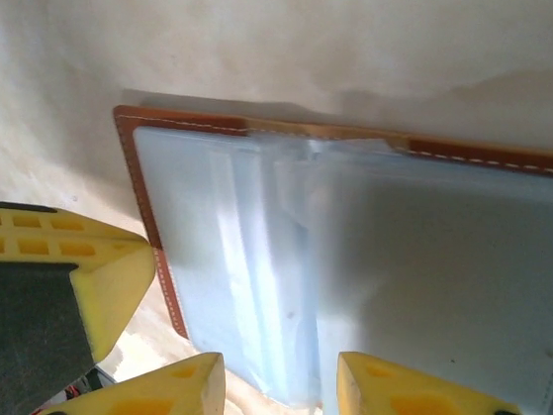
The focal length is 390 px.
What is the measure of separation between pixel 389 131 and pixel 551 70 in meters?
0.03

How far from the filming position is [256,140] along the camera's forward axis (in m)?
0.10

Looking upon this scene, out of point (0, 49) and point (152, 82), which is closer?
point (152, 82)

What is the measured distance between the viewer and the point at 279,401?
13.6 centimetres

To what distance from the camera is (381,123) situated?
0.08 meters

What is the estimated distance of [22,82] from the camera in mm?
180

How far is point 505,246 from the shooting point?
74mm

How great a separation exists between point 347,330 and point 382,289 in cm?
1.9

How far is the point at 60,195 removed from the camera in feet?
0.69

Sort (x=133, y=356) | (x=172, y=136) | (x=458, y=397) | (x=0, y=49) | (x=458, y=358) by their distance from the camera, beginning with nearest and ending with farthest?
(x=458, y=397)
(x=458, y=358)
(x=172, y=136)
(x=0, y=49)
(x=133, y=356)

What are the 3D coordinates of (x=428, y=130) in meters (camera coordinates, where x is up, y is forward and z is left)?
(0.015, 0.078, -0.031)

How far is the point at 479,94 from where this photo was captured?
0.07 metres

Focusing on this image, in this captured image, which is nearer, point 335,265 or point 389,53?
point 389,53

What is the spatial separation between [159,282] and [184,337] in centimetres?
3.6

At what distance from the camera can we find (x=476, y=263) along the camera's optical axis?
7.8 centimetres

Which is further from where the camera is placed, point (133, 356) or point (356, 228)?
point (133, 356)

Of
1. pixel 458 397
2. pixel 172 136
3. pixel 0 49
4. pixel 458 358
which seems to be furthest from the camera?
pixel 0 49

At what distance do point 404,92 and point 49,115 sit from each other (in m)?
0.16

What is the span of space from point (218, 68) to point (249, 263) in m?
0.06

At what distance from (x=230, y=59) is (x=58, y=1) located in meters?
0.08

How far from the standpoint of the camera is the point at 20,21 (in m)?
0.16

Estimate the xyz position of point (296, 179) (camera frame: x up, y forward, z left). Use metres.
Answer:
(0.007, 0.097, -0.005)

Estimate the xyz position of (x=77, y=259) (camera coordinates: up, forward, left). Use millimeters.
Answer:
(-15, 113, 58)
